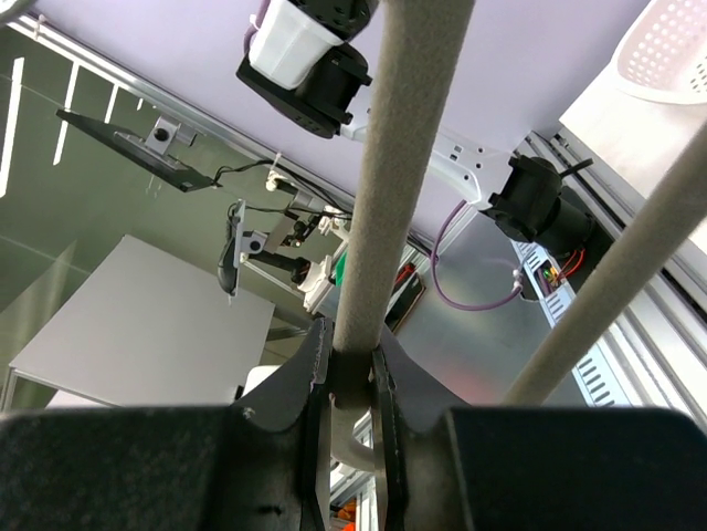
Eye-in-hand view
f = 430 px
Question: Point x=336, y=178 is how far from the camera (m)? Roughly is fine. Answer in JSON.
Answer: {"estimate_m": 0.86}

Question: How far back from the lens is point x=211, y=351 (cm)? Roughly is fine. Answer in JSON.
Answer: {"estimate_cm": 232}

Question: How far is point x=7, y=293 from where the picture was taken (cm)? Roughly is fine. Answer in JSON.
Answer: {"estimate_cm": 289}

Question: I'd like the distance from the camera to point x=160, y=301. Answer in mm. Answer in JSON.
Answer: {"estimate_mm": 2356}

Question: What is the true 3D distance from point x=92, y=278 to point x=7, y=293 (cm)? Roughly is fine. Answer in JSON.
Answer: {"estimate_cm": 119}

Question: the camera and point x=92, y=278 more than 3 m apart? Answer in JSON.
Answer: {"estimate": false}

